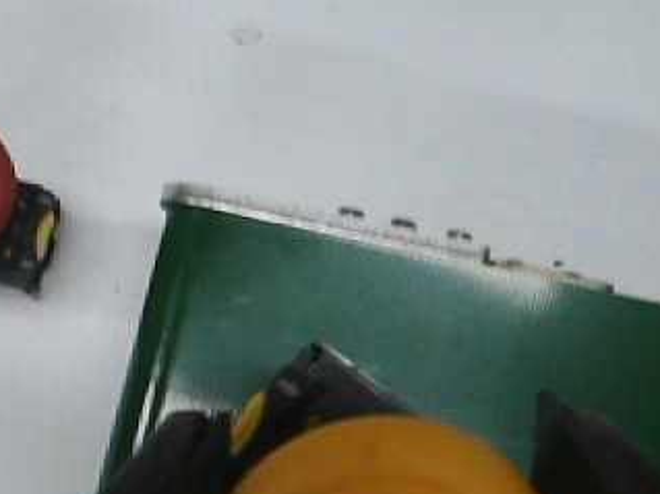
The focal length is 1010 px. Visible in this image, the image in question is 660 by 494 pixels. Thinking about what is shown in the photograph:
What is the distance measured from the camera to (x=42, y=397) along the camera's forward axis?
0.985ft

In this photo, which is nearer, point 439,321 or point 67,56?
point 439,321

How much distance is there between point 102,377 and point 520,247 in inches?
5.32

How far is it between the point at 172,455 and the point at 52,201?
18.0 cm

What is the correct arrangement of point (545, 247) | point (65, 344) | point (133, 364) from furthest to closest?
point (545, 247)
point (65, 344)
point (133, 364)

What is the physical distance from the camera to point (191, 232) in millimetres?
245

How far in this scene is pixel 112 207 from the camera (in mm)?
313

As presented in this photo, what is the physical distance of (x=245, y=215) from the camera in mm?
246

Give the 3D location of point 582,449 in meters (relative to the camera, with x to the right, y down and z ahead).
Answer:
(0.027, 0.022, 0.109)

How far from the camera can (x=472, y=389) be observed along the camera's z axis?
0.799 feet

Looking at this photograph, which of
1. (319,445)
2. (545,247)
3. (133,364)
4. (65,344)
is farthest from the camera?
(545,247)

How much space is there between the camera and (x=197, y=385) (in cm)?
23.7

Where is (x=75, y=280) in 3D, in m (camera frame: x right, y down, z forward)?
(-0.076, 0.010, 0.308)

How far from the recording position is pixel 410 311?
24.6 cm

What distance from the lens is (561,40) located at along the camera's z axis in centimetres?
34.0

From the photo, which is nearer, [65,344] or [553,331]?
[553,331]

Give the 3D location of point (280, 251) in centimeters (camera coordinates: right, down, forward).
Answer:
(-1.2, 0.1, 24.5)

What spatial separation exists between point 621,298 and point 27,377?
0.558 feet

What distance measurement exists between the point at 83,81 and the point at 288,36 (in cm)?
6.6

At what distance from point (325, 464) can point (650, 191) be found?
251 mm

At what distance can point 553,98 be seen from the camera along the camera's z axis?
13.20 inches

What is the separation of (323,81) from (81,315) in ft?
0.35

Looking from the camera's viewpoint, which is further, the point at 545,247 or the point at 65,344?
the point at 545,247
